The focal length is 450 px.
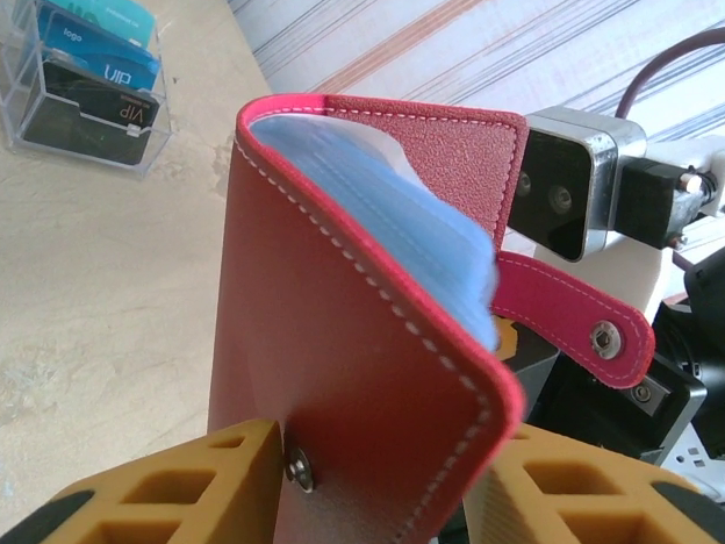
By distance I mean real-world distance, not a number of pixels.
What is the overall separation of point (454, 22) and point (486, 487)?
2.306ft

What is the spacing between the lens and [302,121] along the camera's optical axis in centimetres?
9.5

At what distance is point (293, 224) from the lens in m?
0.072

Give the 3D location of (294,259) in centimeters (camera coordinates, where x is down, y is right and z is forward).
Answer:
(-0.2, -1.1, 7.4)

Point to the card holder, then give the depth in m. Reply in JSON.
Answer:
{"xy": [343, 341], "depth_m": 0.068}

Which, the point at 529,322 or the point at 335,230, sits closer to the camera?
the point at 335,230

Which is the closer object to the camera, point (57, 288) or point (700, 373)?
point (700, 373)

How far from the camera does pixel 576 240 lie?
0.146 m

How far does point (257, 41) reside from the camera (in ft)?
2.420

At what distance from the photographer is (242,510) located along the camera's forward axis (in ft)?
0.219

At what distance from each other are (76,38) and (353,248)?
0.358 meters

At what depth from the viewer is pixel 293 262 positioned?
2.93 inches

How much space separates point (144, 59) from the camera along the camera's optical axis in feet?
1.182

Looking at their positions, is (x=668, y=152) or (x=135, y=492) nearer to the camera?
(x=135, y=492)

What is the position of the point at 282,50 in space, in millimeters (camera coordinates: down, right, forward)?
(-360, -130, 729)

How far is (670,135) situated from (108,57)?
2.169ft

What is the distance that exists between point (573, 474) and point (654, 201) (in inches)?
3.63

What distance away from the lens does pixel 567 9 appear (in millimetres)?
599
